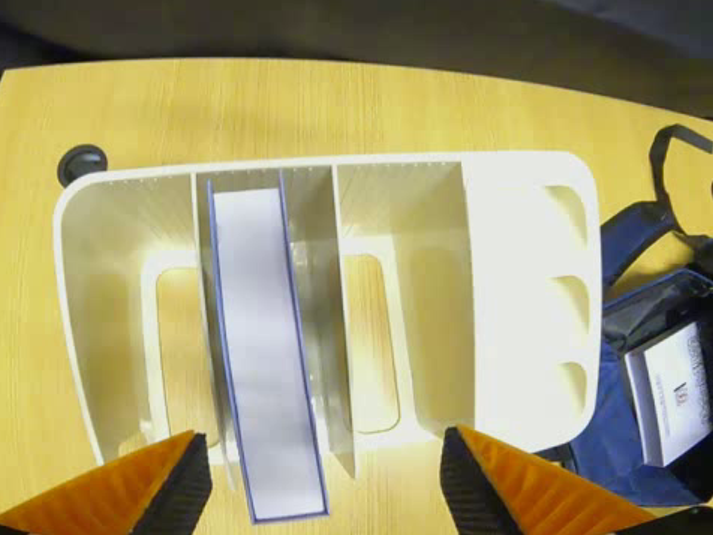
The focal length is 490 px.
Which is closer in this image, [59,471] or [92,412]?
[92,412]

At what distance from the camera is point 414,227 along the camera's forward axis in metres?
0.382

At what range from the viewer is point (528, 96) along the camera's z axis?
1.684 ft

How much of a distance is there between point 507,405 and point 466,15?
398 millimetres

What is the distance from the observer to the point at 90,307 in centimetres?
27.1

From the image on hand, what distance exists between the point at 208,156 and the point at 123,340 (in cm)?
21.6

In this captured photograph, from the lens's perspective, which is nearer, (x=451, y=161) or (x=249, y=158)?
(x=451, y=161)

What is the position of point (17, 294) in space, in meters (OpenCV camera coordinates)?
(-0.322, 0.034, 0.370)

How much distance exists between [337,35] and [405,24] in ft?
0.233

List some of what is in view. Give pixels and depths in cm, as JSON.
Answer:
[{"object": "white bookshelf", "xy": [510, 298], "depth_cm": 28.6}, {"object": "white book", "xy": [671, 391], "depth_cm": 43.1}, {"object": "blue schoolbag", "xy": [626, 448], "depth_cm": 43.5}]

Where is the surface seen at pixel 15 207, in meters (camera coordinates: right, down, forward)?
(-0.342, -0.064, 0.386)

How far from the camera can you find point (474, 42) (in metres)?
0.442

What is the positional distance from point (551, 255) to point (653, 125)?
0.445m

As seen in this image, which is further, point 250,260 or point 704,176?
point 704,176

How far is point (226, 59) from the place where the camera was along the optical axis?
464 millimetres

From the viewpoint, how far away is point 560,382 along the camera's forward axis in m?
0.305

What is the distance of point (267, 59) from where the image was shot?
470 mm

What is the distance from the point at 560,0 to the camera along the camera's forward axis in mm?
362
